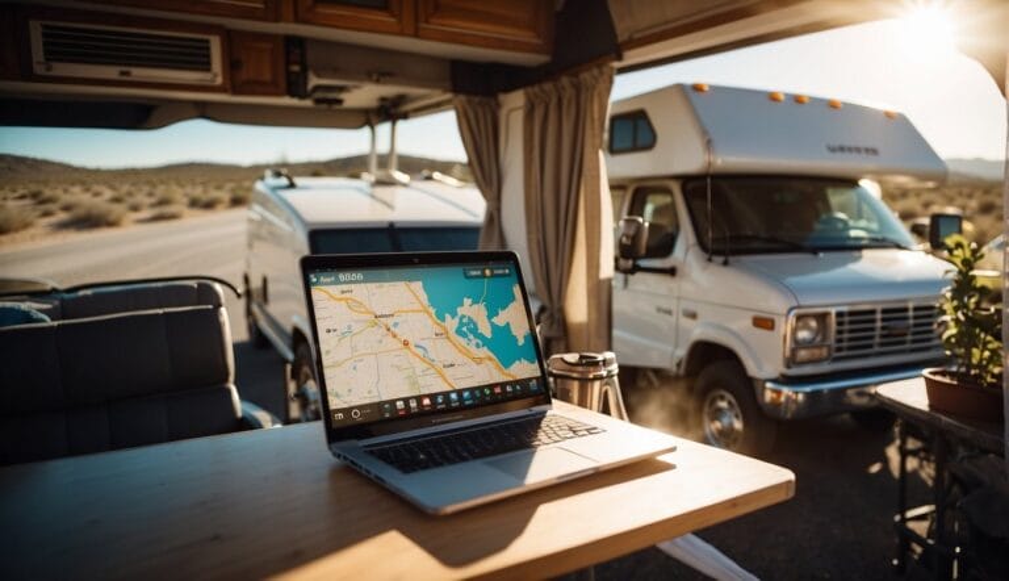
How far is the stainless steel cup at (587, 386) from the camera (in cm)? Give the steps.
Opposite edges: (548, 358), (628, 419)
Physical size ~ 31.1 cm
Apparent size = sqrt((628 - 548)**2 + (419 - 358)**2) = 101 px
Focal length ~ 690 px
Distance = focal length * physical size / apparent size = 690 * 31.1 / 101 = 212.5 cm
